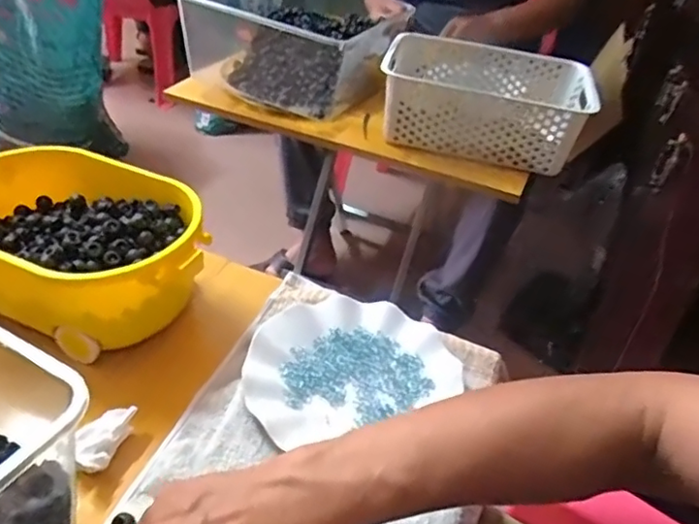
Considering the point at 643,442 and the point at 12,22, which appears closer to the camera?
the point at 643,442

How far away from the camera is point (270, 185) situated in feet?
6.703

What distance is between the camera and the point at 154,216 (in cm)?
55.3

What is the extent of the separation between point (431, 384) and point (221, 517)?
247 mm

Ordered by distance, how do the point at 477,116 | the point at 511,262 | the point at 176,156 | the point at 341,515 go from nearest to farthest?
the point at 341,515 < the point at 477,116 < the point at 511,262 < the point at 176,156

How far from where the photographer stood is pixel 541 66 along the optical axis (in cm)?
96.6

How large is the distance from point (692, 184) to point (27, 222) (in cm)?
76.4

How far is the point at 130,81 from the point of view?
7.347 ft

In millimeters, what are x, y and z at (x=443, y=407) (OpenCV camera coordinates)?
(61, 94, 387)

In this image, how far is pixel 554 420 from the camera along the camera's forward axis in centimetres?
37.3

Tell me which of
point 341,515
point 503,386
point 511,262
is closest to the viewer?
point 341,515

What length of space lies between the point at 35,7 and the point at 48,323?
3.905 ft

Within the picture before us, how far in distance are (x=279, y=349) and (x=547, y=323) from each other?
2.910 feet

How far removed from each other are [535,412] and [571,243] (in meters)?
0.909

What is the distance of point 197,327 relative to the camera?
0.613m

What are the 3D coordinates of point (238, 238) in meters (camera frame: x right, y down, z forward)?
(-0.408, -0.088, 2.213)

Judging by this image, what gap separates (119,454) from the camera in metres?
0.451

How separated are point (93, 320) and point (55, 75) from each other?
1.232 meters

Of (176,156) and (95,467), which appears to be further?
(176,156)

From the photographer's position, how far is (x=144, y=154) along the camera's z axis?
206.3 cm

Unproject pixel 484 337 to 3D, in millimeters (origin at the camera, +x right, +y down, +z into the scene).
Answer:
(289, 161, 1283)

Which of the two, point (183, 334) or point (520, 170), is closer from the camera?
point (183, 334)

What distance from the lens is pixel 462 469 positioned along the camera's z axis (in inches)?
14.50
